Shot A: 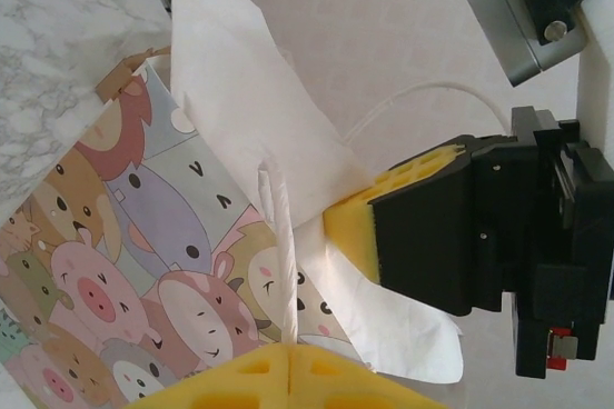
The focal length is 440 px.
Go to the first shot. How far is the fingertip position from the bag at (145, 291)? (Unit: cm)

About 11.6 centimeters.

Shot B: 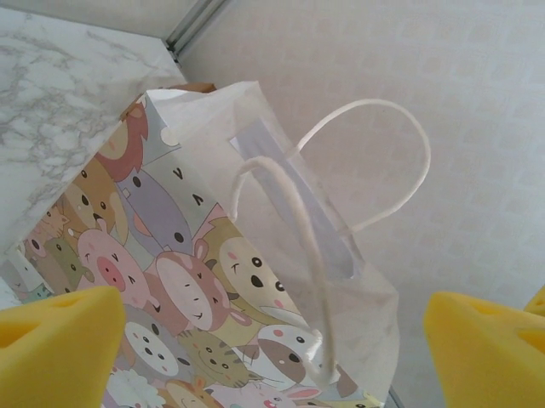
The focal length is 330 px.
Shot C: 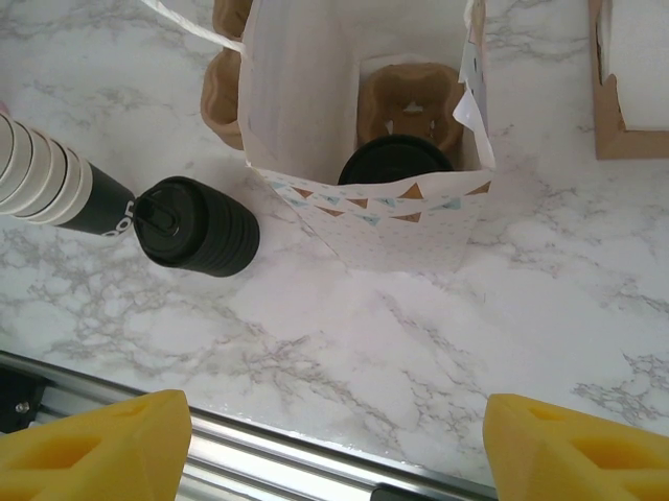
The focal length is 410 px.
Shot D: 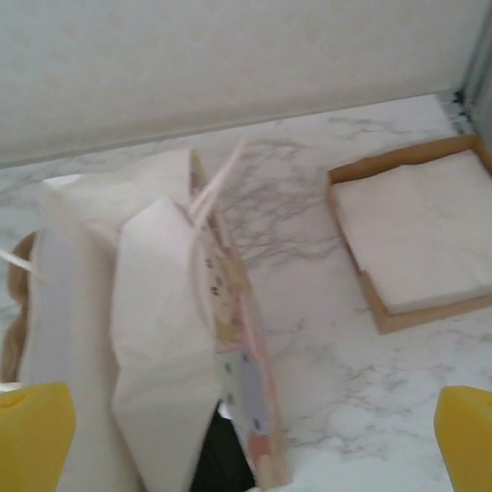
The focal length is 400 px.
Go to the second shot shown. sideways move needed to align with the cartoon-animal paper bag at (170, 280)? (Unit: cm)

Left 6.0 centimeters.

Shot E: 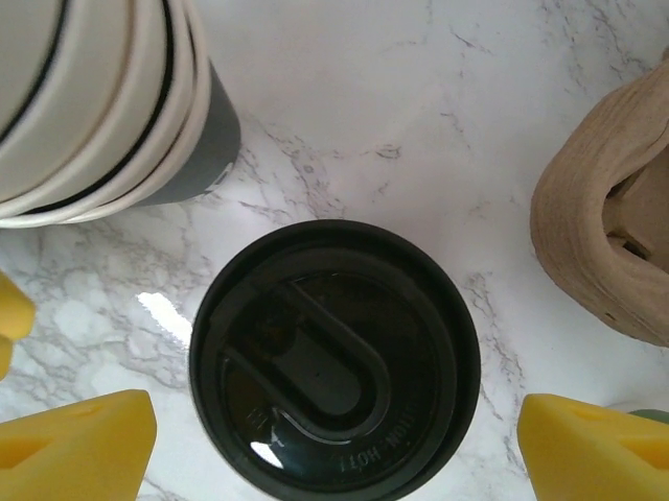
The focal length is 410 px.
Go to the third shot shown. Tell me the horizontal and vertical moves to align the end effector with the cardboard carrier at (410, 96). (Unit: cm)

Right 7.8 centimeters and up 4.2 centimeters.

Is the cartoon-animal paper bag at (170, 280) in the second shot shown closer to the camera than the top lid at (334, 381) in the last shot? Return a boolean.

False

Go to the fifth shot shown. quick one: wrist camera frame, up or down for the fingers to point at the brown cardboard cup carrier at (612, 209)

Up.

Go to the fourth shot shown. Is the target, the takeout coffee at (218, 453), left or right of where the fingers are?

Left.

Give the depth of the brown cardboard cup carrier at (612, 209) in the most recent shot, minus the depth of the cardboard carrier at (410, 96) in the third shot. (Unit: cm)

-26.8 centimeters.

